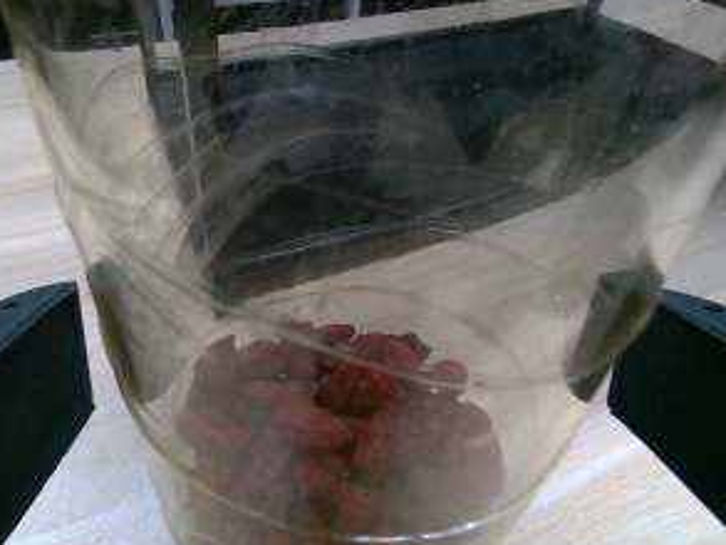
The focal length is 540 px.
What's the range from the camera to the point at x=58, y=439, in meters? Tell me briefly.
Along the camera's viewing axis, the point at x=58, y=439 is 0.078 meters out.
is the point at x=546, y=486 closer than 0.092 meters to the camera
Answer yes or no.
no
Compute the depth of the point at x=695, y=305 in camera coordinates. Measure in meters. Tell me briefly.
The point at x=695, y=305 lies at roughly 0.090 meters from the camera.
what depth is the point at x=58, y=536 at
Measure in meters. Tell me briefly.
The range from the camera to the point at x=58, y=536 is 0.132 meters.
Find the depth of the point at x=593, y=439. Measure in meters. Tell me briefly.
Along the camera's viewing axis, the point at x=593, y=439 is 0.171 meters out.
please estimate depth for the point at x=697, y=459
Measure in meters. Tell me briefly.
The depth of the point at x=697, y=459 is 0.084 meters.
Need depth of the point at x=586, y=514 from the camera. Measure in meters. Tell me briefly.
From the viewpoint of this photo, the point at x=586, y=514 is 0.153 meters away.
